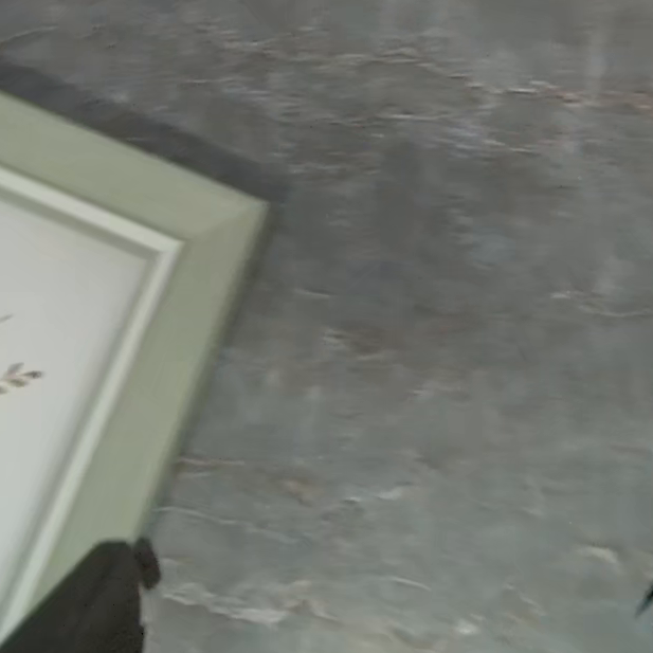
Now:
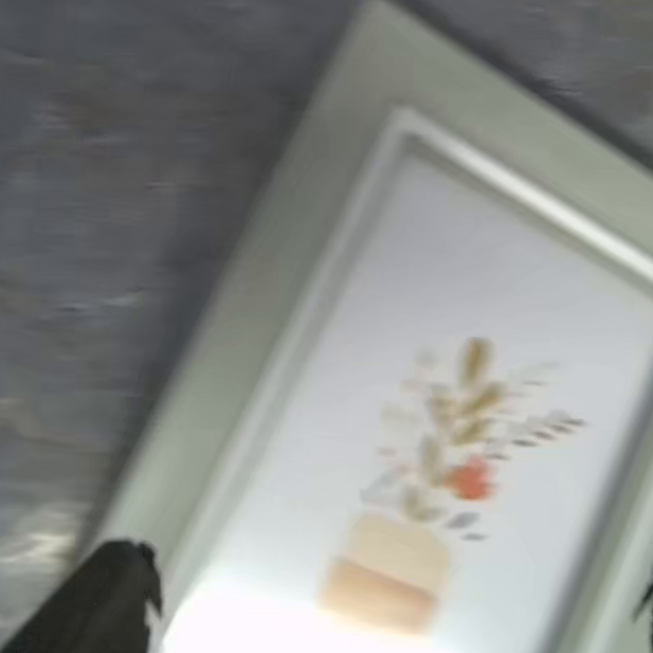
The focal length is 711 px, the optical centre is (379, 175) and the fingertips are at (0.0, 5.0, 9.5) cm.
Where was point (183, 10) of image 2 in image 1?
[429, 247]
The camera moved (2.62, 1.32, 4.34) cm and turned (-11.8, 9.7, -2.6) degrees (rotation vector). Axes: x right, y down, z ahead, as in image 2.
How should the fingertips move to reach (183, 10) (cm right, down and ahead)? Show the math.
Same point in image 1: (429, 247)
Lens distortion: small
With the camera's turn undone = (429, 247) rotated by (11.8, -9.7, 2.6) degrees = (308, 99)
Disparity in x = 308 − 183 = 125 px
Pixels from centre = 308 − 379 = -71 px
Depth = (focal length × move right − pixels from centre × move ahead) / disparity = (711 × 2.62 − (-71) × 4.34) / 125 = (1862.82 − (-308.14)) / 125 = 2170.96 / 125 = 17.4 cm
Right of the camera ≈ -4.8 cm
Down from the camera ≈ -3.8 cm
Offset = (right, down, depth) − fingertips = (-4.8, -3.8, 17.4) − (0.0, 5.0, 9.5) = (-4.8, -8.8, 7.9) cm
Between the fingers? no
